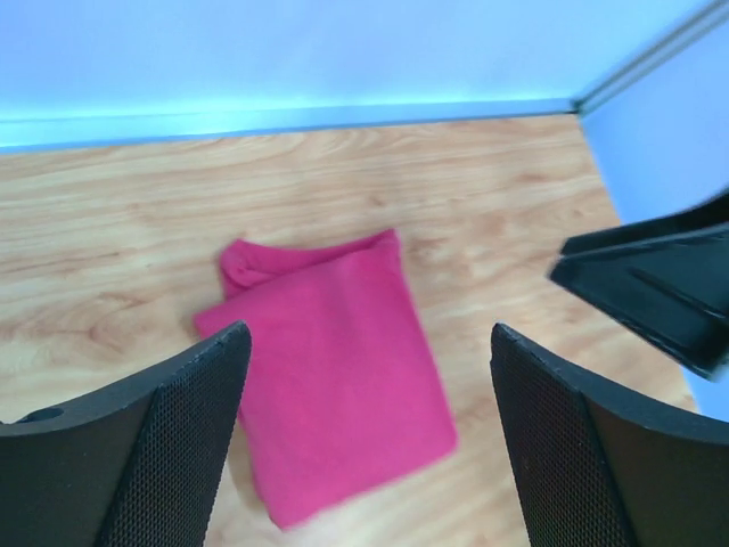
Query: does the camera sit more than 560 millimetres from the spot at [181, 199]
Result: nope
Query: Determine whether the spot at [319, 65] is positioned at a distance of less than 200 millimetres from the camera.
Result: nope
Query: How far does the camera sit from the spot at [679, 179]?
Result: 635 millimetres
